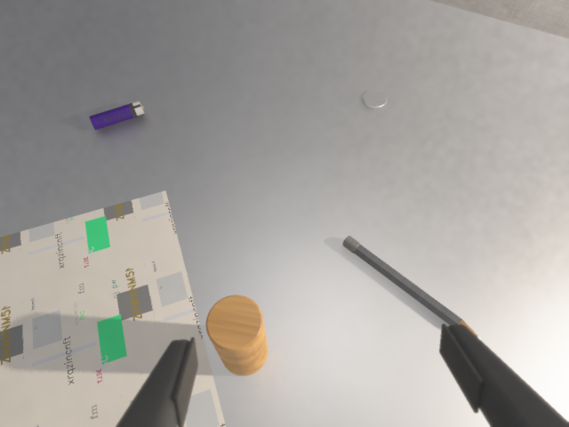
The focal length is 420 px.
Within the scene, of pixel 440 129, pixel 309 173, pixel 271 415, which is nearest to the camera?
pixel 271 415

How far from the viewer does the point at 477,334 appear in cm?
30.7

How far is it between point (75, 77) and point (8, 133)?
0.094m

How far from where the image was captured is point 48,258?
344 millimetres

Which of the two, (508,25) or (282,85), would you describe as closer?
(282,85)

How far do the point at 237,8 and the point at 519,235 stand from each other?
0.416m

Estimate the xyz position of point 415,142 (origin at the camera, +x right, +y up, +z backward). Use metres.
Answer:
(0.127, 0.068, -0.407)

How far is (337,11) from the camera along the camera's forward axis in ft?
1.726

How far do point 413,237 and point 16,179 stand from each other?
1.180ft

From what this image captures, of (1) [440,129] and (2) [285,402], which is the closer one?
(2) [285,402]

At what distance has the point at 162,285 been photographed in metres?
0.330

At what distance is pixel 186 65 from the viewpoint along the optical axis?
0.473 meters

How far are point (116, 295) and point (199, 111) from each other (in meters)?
0.204

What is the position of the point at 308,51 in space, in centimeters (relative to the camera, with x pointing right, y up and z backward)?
(2.7, 18.6, -48.4)

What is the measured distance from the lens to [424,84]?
45.2 centimetres

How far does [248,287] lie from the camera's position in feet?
1.077

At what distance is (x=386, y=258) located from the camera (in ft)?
1.118
